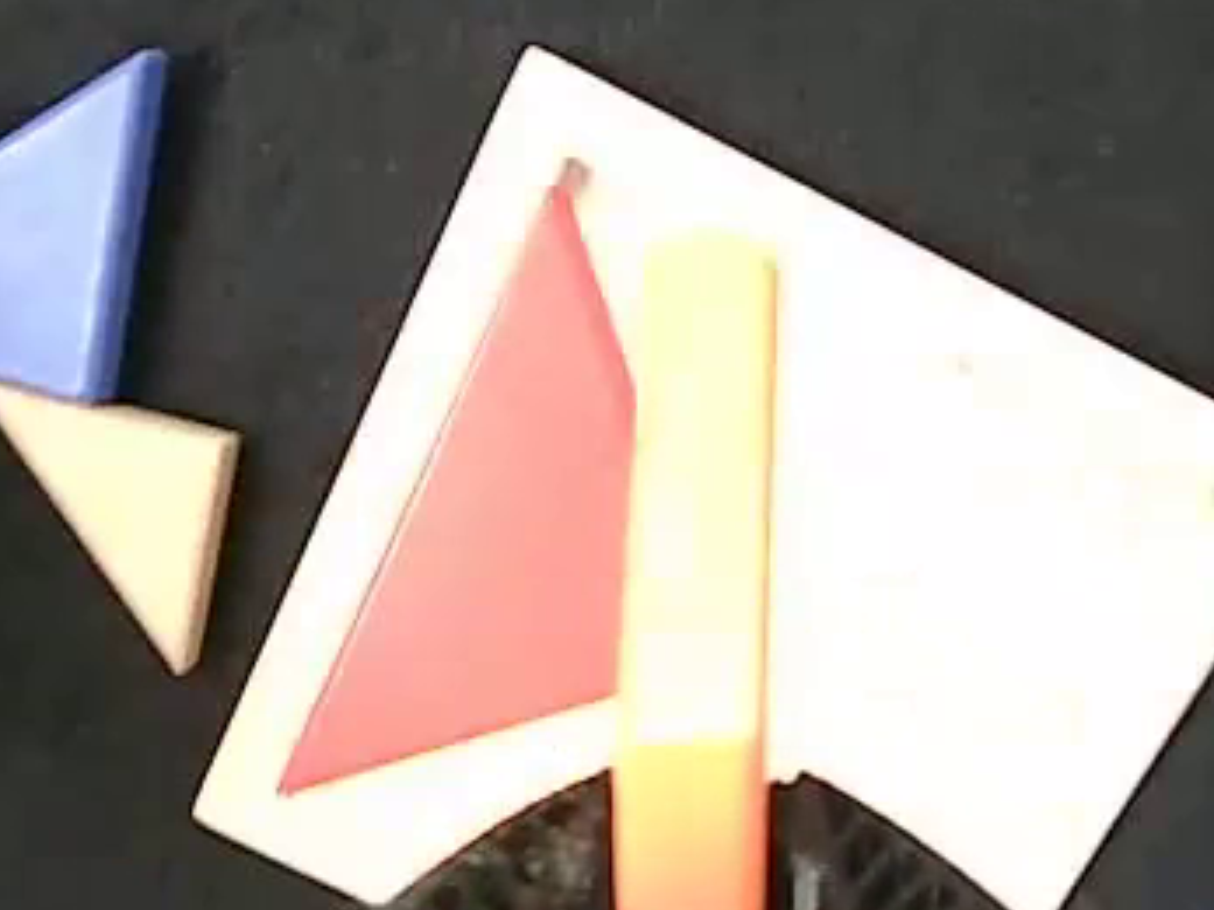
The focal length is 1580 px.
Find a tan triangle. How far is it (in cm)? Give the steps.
Position in the image: (134, 505)
Endpoints: (74, 531), (220, 428)
Apparent size = sqrt((220 - 74)^2 + (531 - 428)^2) = 179 px
True size ≈ 2.7 cm
Distance = focal length * true size / apparent size = 1580 * 2.7 / 179 = 23.8 cm
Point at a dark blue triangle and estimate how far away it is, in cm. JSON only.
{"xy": [5, 253], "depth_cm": 21.6}
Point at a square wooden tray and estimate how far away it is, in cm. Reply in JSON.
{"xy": [1086, 568], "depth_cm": 23.1}
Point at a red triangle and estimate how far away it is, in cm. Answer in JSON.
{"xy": [509, 530], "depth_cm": 22.8}
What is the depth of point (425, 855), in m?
0.24
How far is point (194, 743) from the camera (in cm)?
24.1
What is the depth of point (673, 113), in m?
0.22
